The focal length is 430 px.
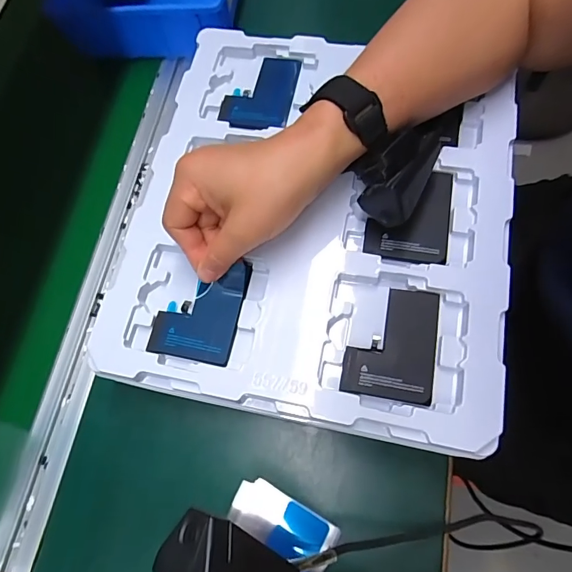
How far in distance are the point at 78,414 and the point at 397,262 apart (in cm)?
29.4

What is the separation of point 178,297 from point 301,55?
0.240 metres

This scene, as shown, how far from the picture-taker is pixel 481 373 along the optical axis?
270mm

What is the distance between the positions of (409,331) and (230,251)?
13.3cm

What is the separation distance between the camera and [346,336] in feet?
0.982

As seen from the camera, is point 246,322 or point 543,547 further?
point 543,547

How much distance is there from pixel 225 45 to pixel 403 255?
0.827ft

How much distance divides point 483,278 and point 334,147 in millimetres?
136

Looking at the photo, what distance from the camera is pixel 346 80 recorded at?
0.272 m

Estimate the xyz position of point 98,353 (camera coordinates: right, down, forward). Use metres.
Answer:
(-0.131, 0.047, 0.299)

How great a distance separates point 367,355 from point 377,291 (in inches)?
1.90

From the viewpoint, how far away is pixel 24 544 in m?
0.332

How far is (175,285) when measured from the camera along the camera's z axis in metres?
0.322

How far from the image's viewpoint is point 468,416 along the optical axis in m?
0.262

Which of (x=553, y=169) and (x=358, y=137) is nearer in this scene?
(x=358, y=137)

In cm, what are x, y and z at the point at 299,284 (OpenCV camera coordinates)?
(1.0, -0.1, 30.4)

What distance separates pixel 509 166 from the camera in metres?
0.320

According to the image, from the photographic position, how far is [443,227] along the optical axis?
315 mm

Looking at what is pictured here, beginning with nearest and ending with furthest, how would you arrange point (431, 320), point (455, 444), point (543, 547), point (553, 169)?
1. point (455, 444)
2. point (431, 320)
3. point (543, 547)
4. point (553, 169)

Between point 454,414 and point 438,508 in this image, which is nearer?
point 454,414

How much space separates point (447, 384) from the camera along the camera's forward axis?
28.0 centimetres

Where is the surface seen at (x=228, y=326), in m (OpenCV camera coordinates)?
(-0.041, 0.029, 0.303)

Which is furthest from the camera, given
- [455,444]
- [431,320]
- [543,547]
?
[543,547]
